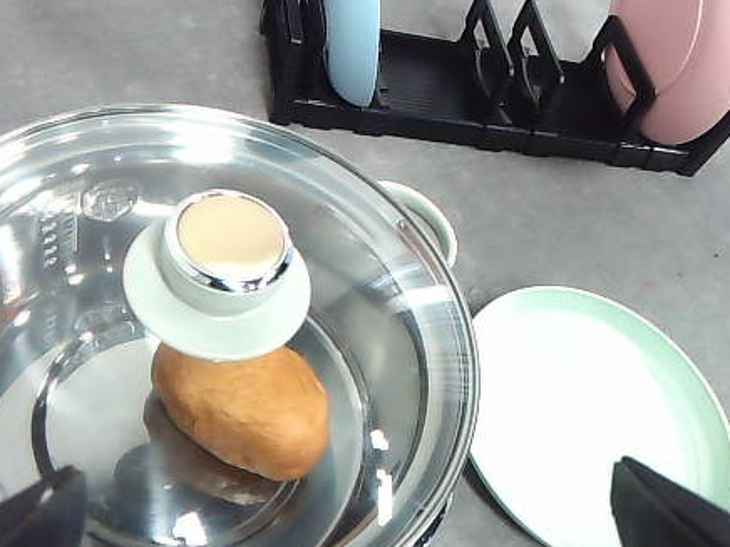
In the actual world, the lumpy orange-brown potato at (241, 412) is how far from the spot at pixel (203, 196)?
(A) 9.2 inches
(B) 2.0 inches
(C) 4.3 inches

C

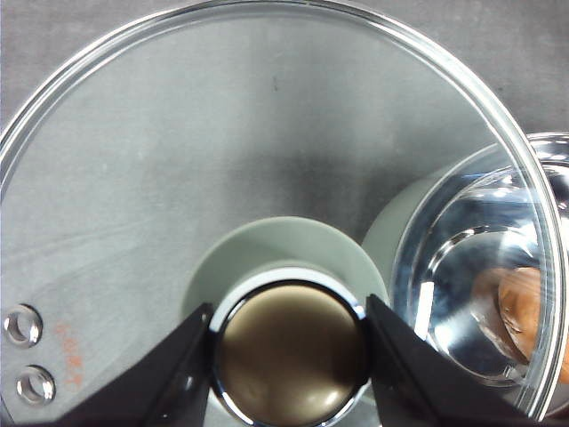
In the actual world, the lid at (268, 178) is how far from the spot at pixel (20, 48)?
(A) 6.7 inches
(B) 11.8 inches

B

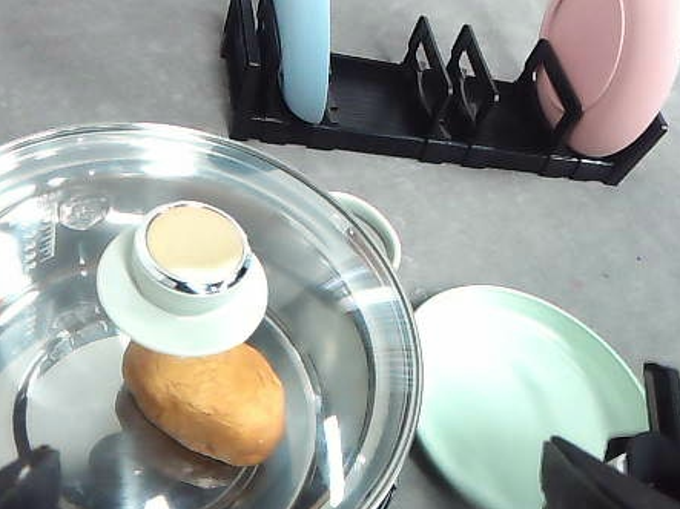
In the actual world, the pink plate at (605, 40) is how far from the black dish rack at (415, 86)?
(A) 29.7 inches
(B) 6.8 inches
(C) 14.2 inches
(D) 3.3 inches

B

